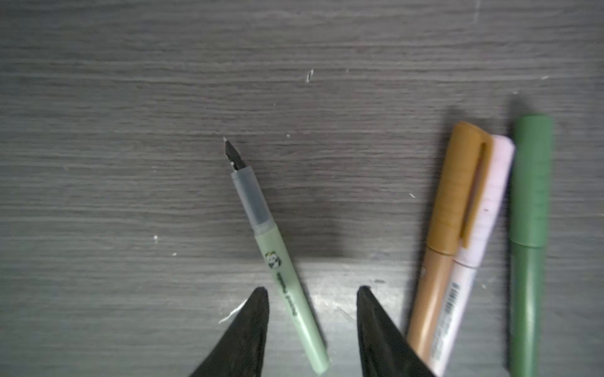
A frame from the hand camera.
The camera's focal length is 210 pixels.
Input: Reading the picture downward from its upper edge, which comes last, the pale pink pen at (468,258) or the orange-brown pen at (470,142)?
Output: the pale pink pen
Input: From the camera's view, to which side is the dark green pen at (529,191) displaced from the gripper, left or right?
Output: right
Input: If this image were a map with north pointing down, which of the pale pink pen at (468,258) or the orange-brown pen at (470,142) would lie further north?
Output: the pale pink pen
